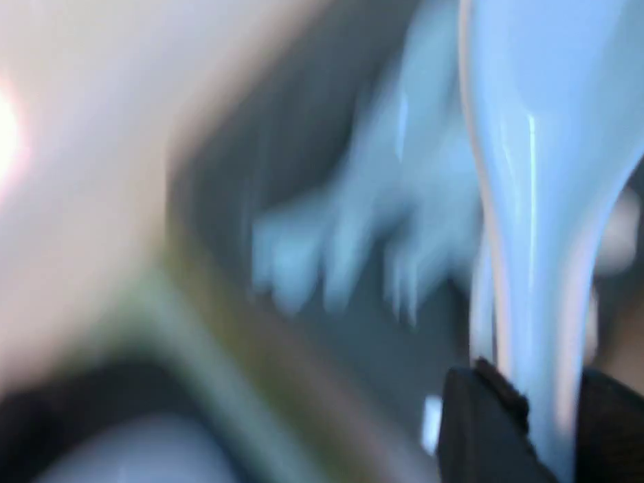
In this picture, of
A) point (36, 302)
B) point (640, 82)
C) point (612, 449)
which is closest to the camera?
point (612, 449)

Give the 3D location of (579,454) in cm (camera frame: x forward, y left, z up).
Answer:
(10.1, -4.1, -3.4)

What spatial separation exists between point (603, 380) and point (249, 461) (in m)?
0.238

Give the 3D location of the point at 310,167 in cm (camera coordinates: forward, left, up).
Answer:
(34.5, 0.7, 4.1)

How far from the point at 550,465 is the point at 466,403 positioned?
0.019m

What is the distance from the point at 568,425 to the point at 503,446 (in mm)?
22

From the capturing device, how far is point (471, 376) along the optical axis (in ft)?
0.348

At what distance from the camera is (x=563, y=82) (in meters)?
0.121

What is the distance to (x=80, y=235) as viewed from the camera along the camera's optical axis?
1.104 feet

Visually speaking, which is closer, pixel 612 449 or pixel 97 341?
pixel 612 449

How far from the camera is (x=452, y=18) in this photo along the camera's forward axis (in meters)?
0.334

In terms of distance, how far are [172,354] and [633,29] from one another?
268 mm

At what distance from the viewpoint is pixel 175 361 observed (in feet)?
1.071

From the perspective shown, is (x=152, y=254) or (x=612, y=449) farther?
(x=152, y=254)

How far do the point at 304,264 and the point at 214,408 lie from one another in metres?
0.089

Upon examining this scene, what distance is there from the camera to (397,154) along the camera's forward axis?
34.5cm

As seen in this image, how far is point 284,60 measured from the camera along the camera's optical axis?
13.63 inches

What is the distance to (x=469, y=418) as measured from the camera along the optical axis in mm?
93

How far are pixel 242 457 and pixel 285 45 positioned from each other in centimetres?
22.1

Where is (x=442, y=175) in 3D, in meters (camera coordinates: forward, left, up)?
(0.345, -0.066, 0.036)

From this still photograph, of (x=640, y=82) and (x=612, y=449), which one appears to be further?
(x=640, y=82)

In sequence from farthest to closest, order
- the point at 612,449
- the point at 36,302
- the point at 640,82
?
the point at 36,302 → the point at 640,82 → the point at 612,449

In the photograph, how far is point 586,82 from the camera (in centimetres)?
12.1
